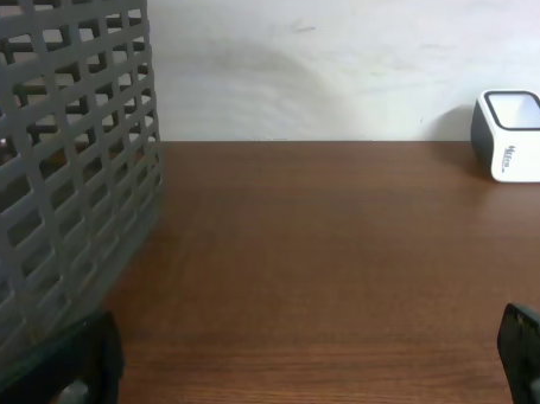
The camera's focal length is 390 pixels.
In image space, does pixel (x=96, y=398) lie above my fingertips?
No
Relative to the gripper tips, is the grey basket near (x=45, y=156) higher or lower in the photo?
Higher
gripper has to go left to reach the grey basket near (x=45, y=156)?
Yes
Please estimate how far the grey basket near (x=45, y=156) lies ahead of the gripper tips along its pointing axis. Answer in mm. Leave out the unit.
143
